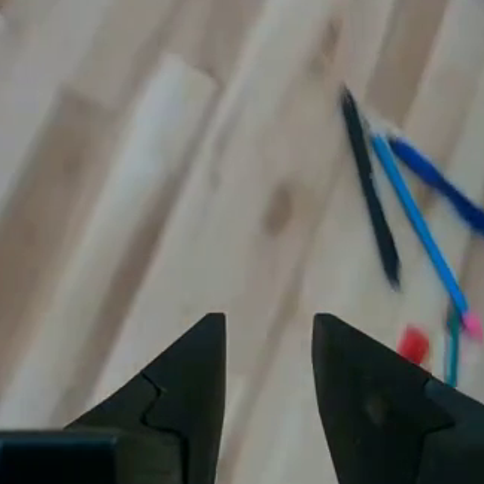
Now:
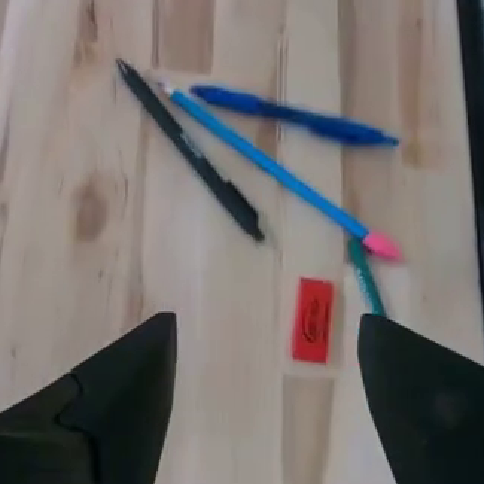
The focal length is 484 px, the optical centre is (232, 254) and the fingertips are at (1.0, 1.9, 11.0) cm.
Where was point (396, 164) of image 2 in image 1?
out of view
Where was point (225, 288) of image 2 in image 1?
[356, 312]
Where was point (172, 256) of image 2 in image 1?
[327, 272]
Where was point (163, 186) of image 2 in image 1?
[339, 211]
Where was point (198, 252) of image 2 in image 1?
[347, 276]
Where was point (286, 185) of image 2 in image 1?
[425, 245]
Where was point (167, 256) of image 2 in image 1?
[324, 271]
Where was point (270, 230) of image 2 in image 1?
[403, 278]
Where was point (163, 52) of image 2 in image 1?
[374, 92]
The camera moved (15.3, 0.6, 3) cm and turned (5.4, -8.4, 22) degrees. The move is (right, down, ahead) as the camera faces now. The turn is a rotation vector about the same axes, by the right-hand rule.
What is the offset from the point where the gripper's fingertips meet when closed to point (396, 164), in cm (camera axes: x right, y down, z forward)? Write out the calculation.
Same point in image 1: out of view, so can't triangulate
Depth ≈ 32.2 cm
Right of the camera = (x − centre x) × depth / focal length = (396 − 232) × 32.2 / 484 = 10.9 cm
Down from the camera = (y − centre y) × depth / focal length = (164 − 254) × 32.2 / 484 = -6.0 cm
Offset = (right, down, depth) − fingertips = (10.9, -6.0, 32.2) − (1.0, 1.9, 11.0) = (9.9, -7.9, 21.2) cm
Between the fingers? no
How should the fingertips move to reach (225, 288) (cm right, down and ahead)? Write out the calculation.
Same point in image 1: (356, 312)
Lens distortion: small
With the camera's turn undone = (356, 312) rotated by (-5.4, 8.4, -22) degrees = (458, 294)
Disparity in x = 458 − 225 = 233 px
Pixels from centre = 458 − 232 = 226 px
Depth = (focal length × move right − pixels from centre × move ahead) / disparity = (484 × 15.3 − 226 × 3) / 233 = (7405.2 − 678) / 233 = 6727.2 / 233 = 28.9 cm
Right of the camera = (x − centre x) × depth / focal length = (225 − 232) × 28.9 / 484 = -0.4 cm
Down from the camera = (y − centre y) × depth / focal length = (288 − 254) × 28.9 / 484 = 2.0 cm
Offset = (right, down, depth) − fingertips = (-0.4, 2.0, 28.9) − (1.0, 1.9, 11.0) = (-1.4, 0.1, 17.9) cm
Between the fingers? no
